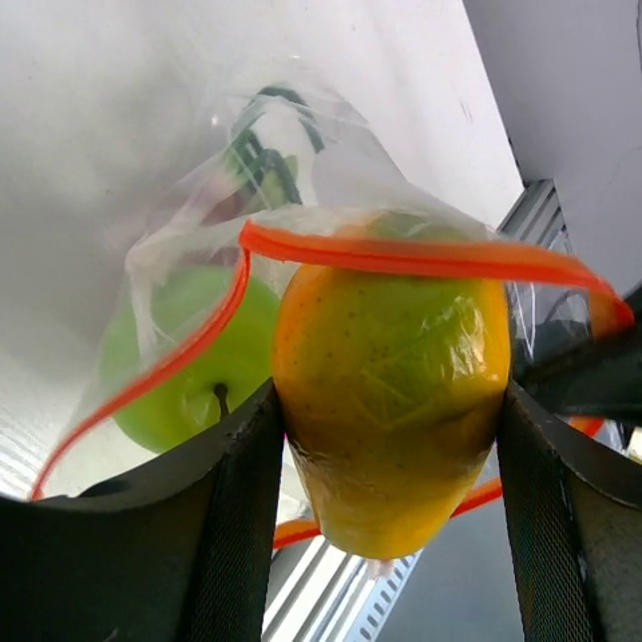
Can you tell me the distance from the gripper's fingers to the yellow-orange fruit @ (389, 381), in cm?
It's 3.6 cm.
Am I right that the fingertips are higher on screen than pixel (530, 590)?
Yes.
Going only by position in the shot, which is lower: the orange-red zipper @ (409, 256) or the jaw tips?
In the shot, the jaw tips appear lower than the orange-red zipper @ (409, 256).
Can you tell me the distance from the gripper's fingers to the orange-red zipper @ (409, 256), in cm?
It's 5.1 cm.
